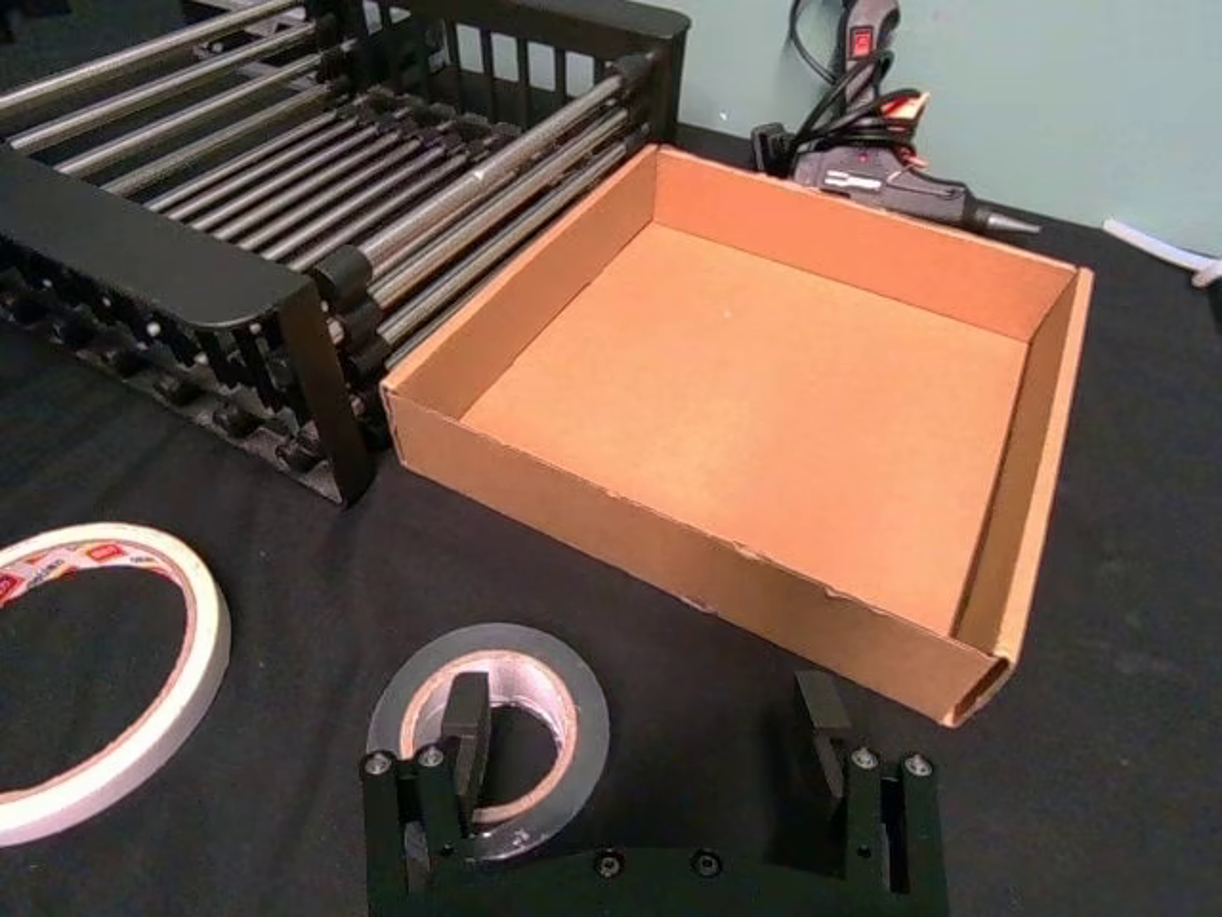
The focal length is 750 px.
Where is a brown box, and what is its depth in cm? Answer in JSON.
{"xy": [783, 400], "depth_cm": 30.0}
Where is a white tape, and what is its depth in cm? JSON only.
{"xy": [41, 810], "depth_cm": 18.2}
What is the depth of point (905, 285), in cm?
33.9
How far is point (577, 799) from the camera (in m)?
0.18
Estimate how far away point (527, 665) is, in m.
0.20
